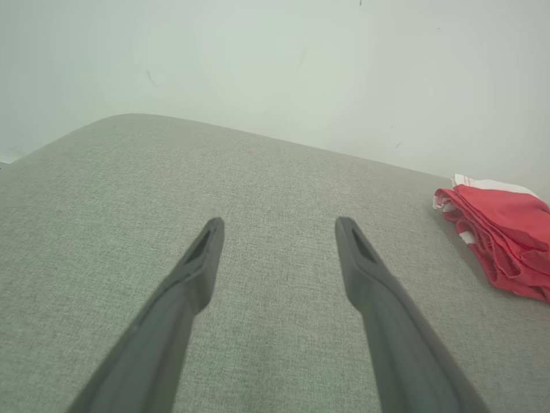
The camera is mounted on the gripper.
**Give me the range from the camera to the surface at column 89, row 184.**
Approximately 28.6 cm

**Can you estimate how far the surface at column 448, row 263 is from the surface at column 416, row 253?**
Approximately 3.5 cm

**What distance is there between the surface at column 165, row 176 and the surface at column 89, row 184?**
Approximately 7.7 cm

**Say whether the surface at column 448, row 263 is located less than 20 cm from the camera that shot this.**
Nope

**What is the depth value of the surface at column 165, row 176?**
Approximately 31.6 cm

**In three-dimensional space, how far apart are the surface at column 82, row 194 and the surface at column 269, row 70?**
Approximately 47.8 cm

